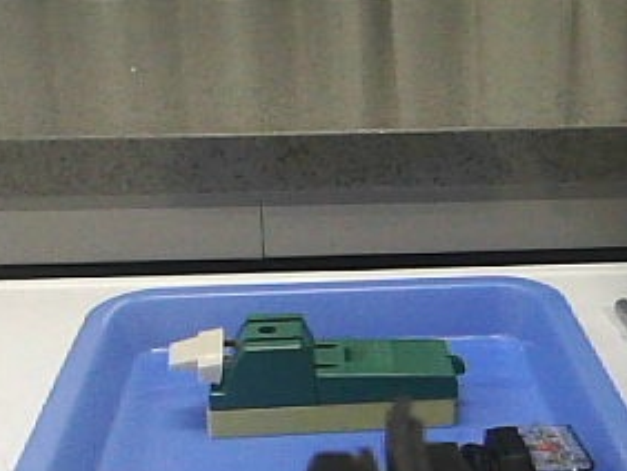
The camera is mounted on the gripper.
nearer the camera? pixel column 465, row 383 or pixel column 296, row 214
Pixel column 465, row 383
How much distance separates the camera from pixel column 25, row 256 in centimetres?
Roughly 73.6 centimetres
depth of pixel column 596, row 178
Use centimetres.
Roughly 71.0 centimetres
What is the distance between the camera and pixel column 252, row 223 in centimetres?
Roughly 72.6 centimetres
